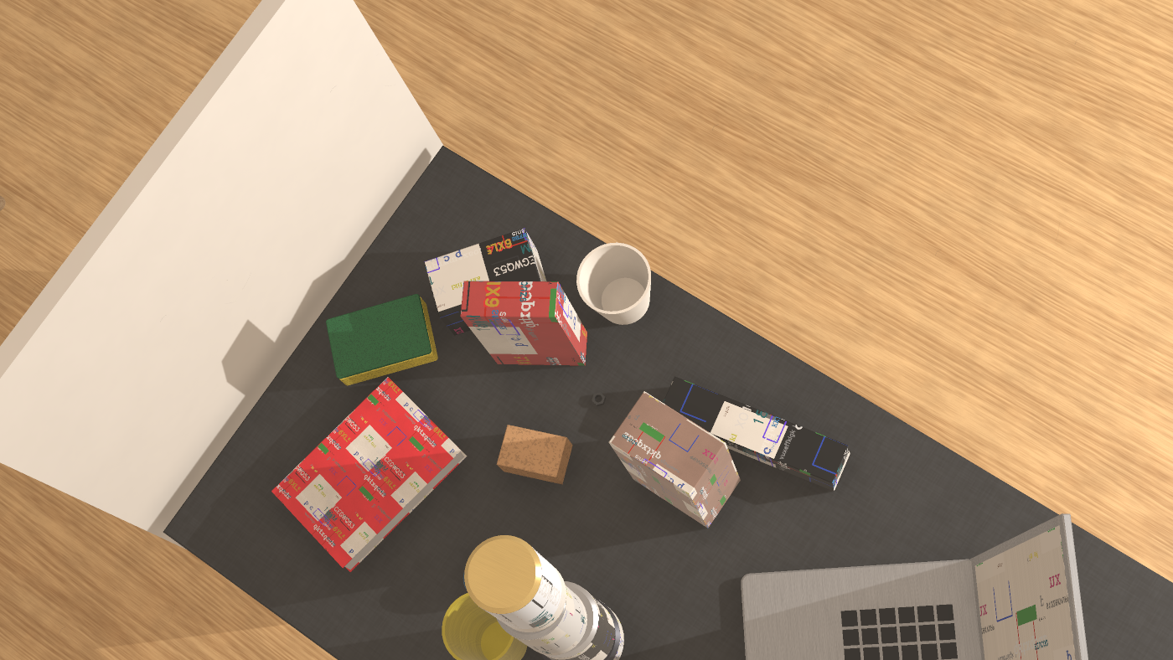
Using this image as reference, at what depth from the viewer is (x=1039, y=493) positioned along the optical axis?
246.5cm

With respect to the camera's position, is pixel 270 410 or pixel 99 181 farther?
pixel 99 181

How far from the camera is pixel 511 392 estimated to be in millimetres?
1911

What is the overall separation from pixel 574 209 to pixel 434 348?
2.717ft

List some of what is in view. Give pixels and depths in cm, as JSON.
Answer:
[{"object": "cup", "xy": [477, 634], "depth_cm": 181.9}]

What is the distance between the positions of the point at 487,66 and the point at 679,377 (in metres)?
1.08

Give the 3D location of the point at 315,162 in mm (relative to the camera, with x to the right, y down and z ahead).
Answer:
(-284, -175, 1833)

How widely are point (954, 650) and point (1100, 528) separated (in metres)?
0.78

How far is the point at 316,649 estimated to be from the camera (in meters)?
2.58

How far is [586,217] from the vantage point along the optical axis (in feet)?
8.89

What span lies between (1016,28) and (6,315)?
166.7 centimetres

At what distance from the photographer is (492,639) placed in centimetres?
182.9

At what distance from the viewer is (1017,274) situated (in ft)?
8.42

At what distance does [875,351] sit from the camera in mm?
2567

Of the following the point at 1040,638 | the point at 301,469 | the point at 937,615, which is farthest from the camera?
the point at 301,469

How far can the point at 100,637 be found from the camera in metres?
2.64

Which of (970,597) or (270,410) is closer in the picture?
(970,597)

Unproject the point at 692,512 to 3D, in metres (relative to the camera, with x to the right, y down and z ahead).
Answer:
(0.108, 0.186, 1.785)
